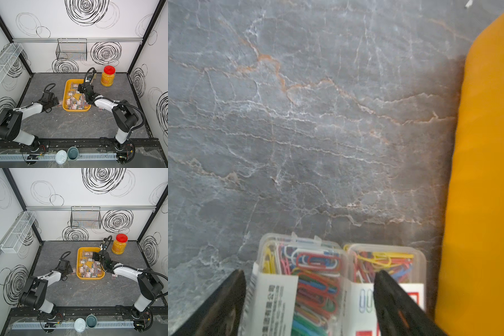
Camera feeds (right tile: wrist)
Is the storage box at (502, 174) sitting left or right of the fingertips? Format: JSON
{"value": "right"}
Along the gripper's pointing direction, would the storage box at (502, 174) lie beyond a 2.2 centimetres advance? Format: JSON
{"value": true}
